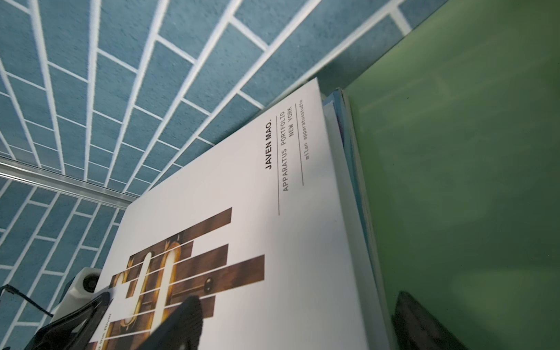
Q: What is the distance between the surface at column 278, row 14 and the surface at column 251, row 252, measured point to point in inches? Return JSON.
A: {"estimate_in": 6.5}
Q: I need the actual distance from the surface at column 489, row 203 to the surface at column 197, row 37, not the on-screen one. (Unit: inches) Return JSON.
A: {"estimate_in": 9.1}
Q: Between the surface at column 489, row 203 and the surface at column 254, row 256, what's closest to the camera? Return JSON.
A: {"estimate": "surface at column 489, row 203"}
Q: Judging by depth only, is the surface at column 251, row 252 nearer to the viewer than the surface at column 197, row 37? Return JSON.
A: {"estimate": true}
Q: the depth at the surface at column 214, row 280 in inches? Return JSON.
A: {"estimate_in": 6.2}
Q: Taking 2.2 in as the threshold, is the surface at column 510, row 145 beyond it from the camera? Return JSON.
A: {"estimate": true}
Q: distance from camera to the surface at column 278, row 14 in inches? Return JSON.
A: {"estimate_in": 7.0}
